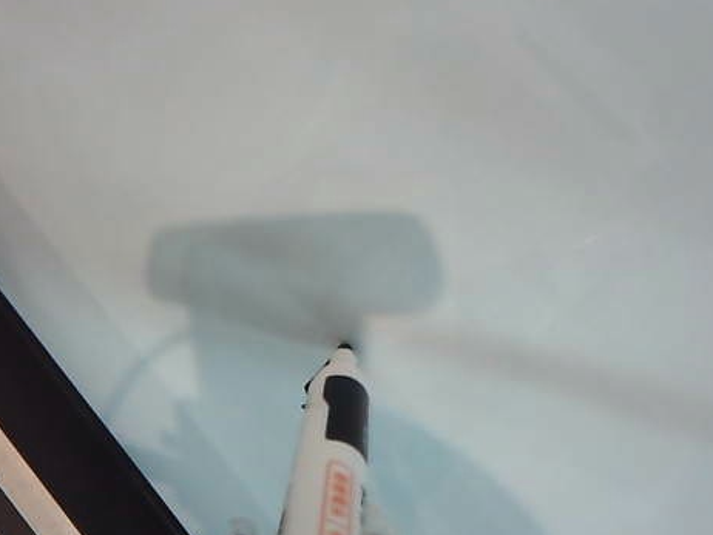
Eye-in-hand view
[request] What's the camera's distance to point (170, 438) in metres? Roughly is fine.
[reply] 0.30
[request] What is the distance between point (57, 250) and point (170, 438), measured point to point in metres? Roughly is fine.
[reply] 0.09
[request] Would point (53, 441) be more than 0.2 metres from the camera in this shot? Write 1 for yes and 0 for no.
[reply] 1
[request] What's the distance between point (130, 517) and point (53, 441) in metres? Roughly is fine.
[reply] 0.05
